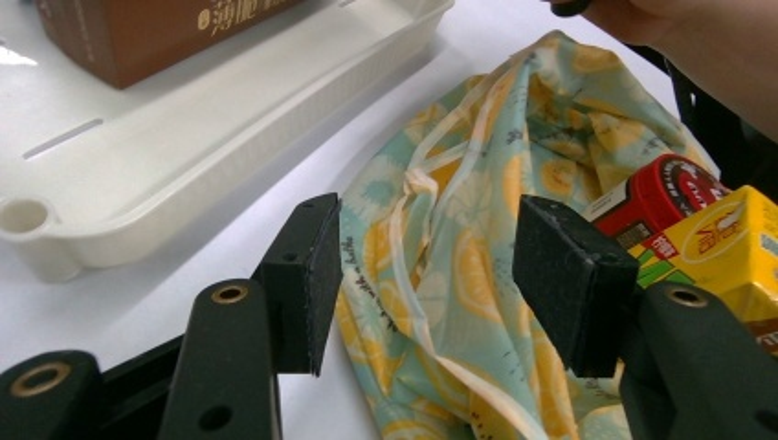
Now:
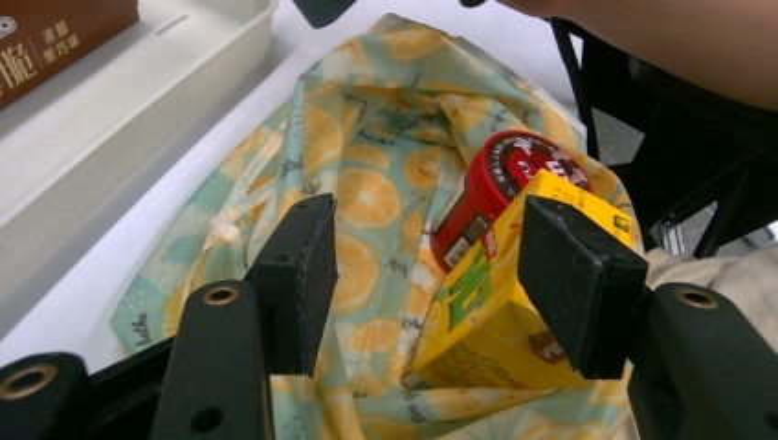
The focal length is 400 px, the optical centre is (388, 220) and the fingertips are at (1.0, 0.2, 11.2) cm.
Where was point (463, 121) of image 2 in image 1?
[614, 140]
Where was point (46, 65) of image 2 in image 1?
[262, 10]
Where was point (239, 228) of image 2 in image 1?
[436, 183]
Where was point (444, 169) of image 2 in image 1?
[574, 182]
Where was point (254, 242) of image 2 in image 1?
[449, 199]
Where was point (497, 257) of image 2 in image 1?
[685, 256]
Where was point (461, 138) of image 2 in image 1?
[605, 156]
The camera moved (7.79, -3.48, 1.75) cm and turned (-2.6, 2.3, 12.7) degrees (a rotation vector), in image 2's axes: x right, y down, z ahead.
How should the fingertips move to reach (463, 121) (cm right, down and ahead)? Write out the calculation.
Match in image 1: (614, 140)
Lens distortion: small
Corrected for the turn = (614, 140) rotated by (2.6, -2.3, -12.7) degrees = (571, 77)
Shift in x = 571 - 463 = 108 px
Pixels from centre = 571 - 388 = 183 px
Depth = (focal length * move right - pixels from centre * move ahead) / shift = (400 * 7.79 - 183 * 1.75) / 108 = (3116 - 320.25) / 108 = 2795.75 / 108 = 25.9 cm
Right of the camera = (x - centre x) * depth / focal length = (463 - 388) * 25.9 / 400 = 4.9 cm
Down from the camera = (y - centre y) * depth / focal length = (121 - 220) * 25.9 / 400 = -6.4 cm
From the fingertips = (right, down, depth) - fingertips = (4.9, -6.4, 25.9) - (1.0, 0.2, 11.2) = (3.9, -6.6, 14.7) cm
Between the fingers? no
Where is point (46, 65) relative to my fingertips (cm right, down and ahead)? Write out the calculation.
Match in image 1: (262, 10)
Lens distortion: small
Corrected for the turn = (262, 10) rotated by (2.6, -2.3, -12.7) degrees = (194, 19)
Shift in x = 194 - 46 = 148 px
Pixels from centre = 194 - 388 = -194 px
Depth = (focal length * move right - pixels from centre * move ahead) / shift = (400 * 7.79 - (-194) * 1.75) / 148 = (3116 - (-339.5)) / 148 = 3455.5 / 148 = 23.3 cm
Right of the camera ~ -20.1 cm
Down from the camera ~ -9.2 cm
From the fingertips = (right, down, depth) - fingertips = (-20.1, -9.2, 23.3) - (1.0, 0.2, 11.2) = (-21.1, -9.4, 12.1) cm
Between the fingers? no
